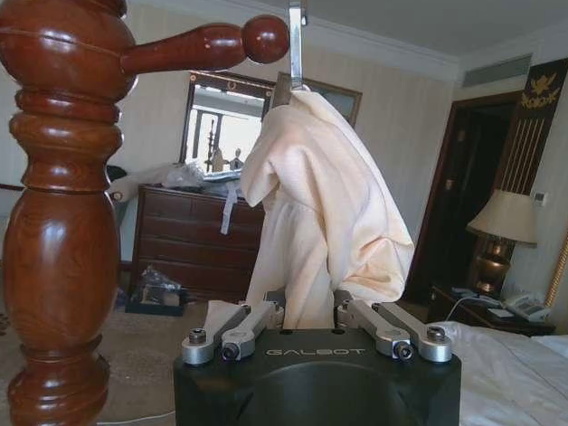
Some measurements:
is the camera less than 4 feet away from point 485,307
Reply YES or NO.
NO.

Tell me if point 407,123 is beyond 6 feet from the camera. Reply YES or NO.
YES.

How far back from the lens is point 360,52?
Close to 10.8 feet.

